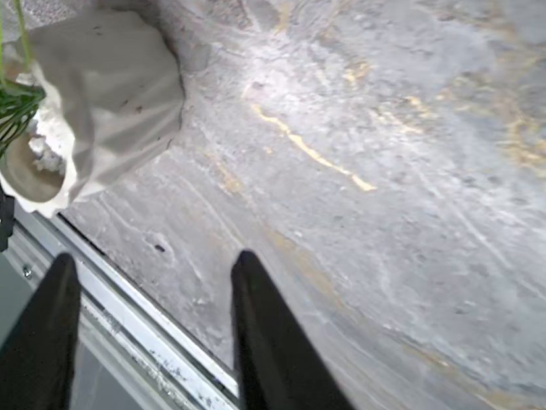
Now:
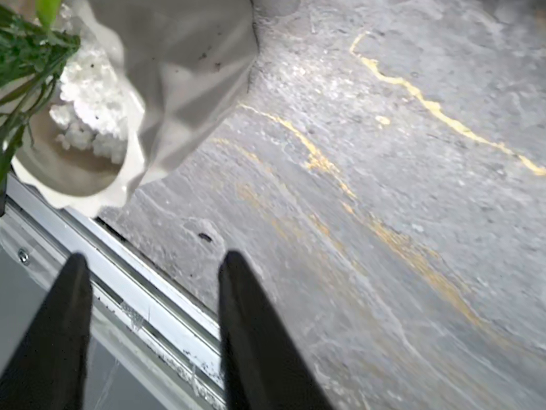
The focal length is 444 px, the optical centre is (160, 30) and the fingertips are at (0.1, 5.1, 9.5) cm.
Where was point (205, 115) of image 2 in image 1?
[130, 145]
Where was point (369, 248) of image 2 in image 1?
[270, 252]
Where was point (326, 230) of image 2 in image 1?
[240, 238]
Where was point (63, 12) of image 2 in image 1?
[23, 74]
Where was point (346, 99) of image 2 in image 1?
[244, 134]
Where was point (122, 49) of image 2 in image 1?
[59, 99]
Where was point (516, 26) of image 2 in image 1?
[337, 81]
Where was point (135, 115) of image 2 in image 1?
[70, 143]
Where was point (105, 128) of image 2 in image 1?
[63, 154]
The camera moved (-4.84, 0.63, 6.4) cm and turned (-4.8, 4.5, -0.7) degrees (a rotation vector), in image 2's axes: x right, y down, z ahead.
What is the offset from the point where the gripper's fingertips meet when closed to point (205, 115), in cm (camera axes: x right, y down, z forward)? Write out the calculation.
In image 1: (130, 145)
Lens distortion: small
Without the rotation = (130, 145) rotated by (4.8, -4.5, 0.7) degrees = (94, 106)
Shift in x = 94 - 205 = -111 px
Pixels from centre = 94 - 160 = -66 px
Depth = (focal length * move right - pixels from centre * move ahead) / shift = (444 * (-4.84) - (-66) * 6.4) / (-111) = (-2148.96 - (-422.4)) / (-111) = -1726.56 / (-111) = 15.6 cm
Right of the camera: about 1.6 cm
Down from the camera: about 2.8 cm
Offset = (right, down, depth) - fingertips = (1.6, 2.8, 15.6) - (0.1, 5.1, 9.5) = (1.5, -2.3, 6.1) cm
Between the fingers? no
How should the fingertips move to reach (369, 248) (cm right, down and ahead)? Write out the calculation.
In image 1: (270, 252)
Lens distortion: small
Without the rotation = (270, 252) rotated by (4.8, -4.5, 0.7) degrees = (228, 205)
Shift in x = 228 - 369 = -141 px
Pixels from centre = 228 - 160 = 68 px
Depth = (focal length * move right - pixels from centre * move ahead) / shift = (444 * (-4.84) - 68 * 6.4) / (-141) = (-2148.96 - 435.2) / (-141) = -2584.16 / (-141) = 18.3 cm
Right of the camera: about 8.7 cm
Down from the camera: about 8.4 cm
Offset = (right, down, depth) - fingertips = (8.7, 8.4, 18.3) - (0.1, 5.1, 9.5) = (8.6, 3.3, 8.8) cm
Between the fingers? no
